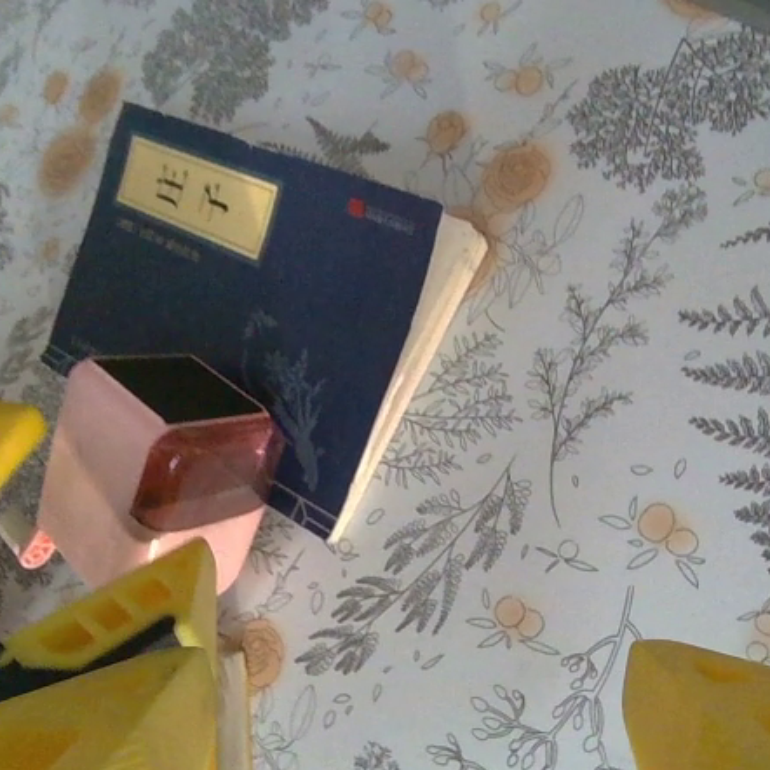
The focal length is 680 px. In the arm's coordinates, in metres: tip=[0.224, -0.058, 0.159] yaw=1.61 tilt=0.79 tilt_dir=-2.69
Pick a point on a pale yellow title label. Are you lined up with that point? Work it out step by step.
Pale yellow title label: at (222, 204)
Where the gripper would land if lowered straight down: (582, 634)
Error right in the picture ≈ -0.127 m
Error up in the picture ≈ 0.171 m
Picture right, in the arm's axes = (cos(yaw), sin(yaw)) = (cos(1.61), sin(1.61)) = (-0.039, 0.999)
Picture up, in the arm's axes = (-sin(yaw), cos(yaw)) = (-0.999, -0.039)
Move = error right × picture right + error up × picture up = -0.127 × (-0.039, 0.999) + 0.171 × (-0.999, -0.039) = (-0.166, -0.134) m
Goal = tip + move = (0.224, -0.058) + (-0.166, -0.134) = (0.058, -0.192) m
Distance to move = √((-0.166)² + (-0.134)²) = 0.213 m
Lined up (within 0.02 m)? 0.213 ≥ 0.02, so no
